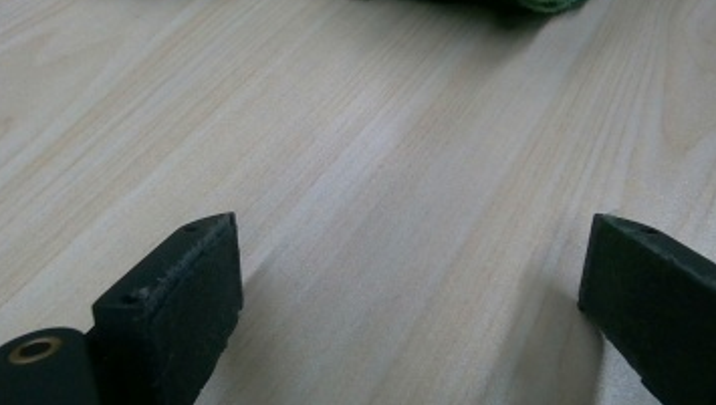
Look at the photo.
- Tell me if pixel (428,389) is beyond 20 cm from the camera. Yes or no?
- No
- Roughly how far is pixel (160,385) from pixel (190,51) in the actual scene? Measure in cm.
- 11.7 cm
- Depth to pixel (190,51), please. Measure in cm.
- 14.5 cm
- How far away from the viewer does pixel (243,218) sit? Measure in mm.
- 115 mm
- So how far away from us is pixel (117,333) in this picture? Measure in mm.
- 58 mm
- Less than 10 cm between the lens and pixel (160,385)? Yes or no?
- Yes
